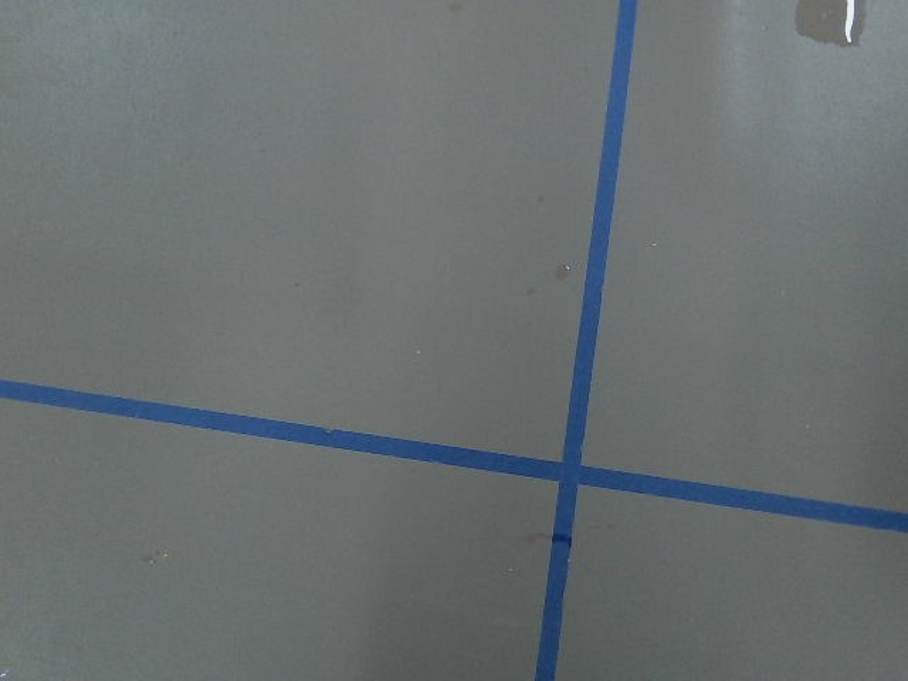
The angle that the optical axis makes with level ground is 83°.
